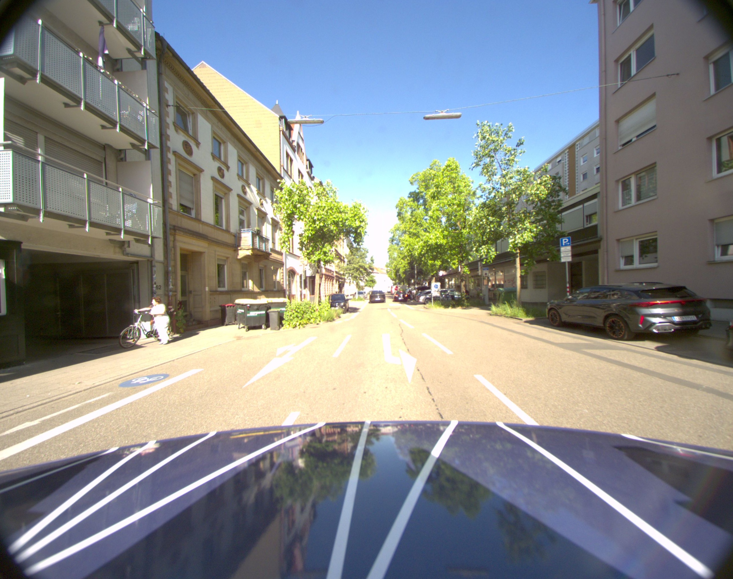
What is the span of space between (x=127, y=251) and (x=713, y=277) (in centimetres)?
1915

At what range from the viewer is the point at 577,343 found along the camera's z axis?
7.74 m

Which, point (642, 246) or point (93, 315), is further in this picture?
point (642, 246)

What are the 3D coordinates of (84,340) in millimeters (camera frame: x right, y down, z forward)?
(-9956, 1702, 9056)

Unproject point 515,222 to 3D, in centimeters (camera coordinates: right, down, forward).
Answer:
(773, -365, 1350)

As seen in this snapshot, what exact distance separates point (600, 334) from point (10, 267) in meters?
16.1

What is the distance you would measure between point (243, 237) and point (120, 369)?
9.60 metres

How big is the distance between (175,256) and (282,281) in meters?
11.2

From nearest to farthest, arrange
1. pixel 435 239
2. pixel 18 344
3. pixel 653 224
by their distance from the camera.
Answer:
1. pixel 18 344
2. pixel 653 224
3. pixel 435 239

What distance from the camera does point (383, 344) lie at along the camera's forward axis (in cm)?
790

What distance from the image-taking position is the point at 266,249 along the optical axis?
641 inches

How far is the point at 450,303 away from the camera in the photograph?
2120 cm

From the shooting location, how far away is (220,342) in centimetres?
928

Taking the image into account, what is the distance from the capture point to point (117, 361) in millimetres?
6769

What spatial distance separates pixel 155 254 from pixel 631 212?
19.5 m

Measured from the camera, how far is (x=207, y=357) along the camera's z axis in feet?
24.3

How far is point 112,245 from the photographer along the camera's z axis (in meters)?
7.71

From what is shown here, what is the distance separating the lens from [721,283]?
27.3ft

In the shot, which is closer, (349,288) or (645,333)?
(645,333)

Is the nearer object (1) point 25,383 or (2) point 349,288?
(1) point 25,383

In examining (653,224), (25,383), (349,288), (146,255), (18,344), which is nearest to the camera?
(25,383)

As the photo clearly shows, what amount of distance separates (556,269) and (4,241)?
93.4ft

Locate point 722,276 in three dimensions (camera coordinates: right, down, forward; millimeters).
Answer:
(11438, -530, 8304)
